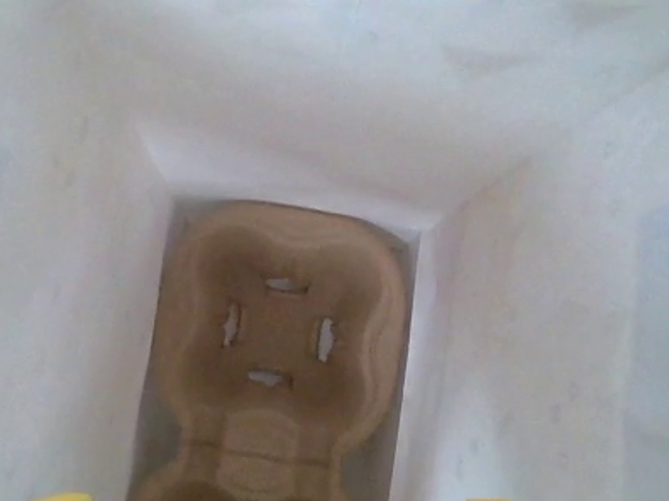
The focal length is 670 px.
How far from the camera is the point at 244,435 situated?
0.913ft

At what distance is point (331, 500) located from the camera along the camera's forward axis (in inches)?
10.97

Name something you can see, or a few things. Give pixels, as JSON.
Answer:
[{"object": "brown moulded-pulp carrier", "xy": [275, 422]}]

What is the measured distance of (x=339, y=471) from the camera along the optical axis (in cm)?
28.5

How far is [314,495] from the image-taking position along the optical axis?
0.28m
